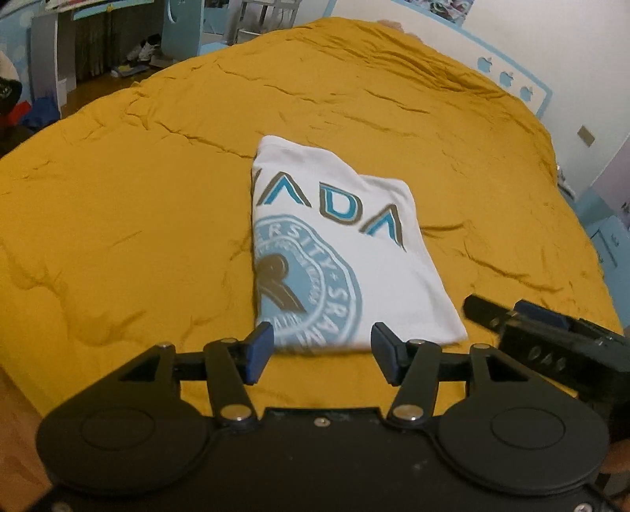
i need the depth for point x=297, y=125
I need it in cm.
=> Approximately 59.6 cm
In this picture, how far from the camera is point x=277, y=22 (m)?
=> Approximately 1.387 m
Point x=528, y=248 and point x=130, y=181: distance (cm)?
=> Approximately 83.8 cm
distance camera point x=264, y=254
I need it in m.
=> Approximately 0.345 m
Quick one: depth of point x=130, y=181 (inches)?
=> Approximately 14.4 in
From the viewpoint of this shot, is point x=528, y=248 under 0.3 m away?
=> No
